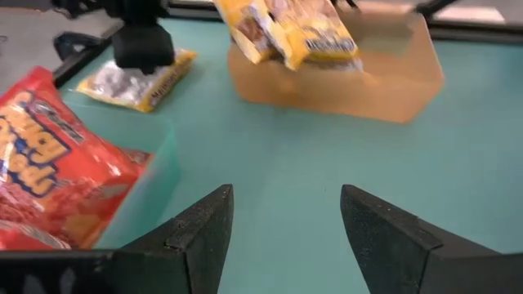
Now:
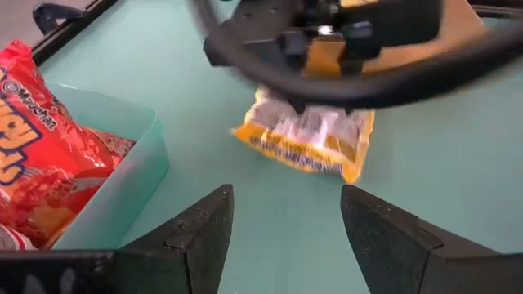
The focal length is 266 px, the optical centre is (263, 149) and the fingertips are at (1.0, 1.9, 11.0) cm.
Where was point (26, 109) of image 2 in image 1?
[55, 126]
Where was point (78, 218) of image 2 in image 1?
[109, 224]
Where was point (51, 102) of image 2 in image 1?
[76, 119]
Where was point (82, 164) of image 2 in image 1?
[109, 174]
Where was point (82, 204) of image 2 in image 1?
[110, 211]
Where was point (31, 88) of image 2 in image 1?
[57, 108]
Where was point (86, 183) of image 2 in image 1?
[113, 191]
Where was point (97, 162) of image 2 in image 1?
[122, 172]
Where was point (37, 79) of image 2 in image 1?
[60, 100]
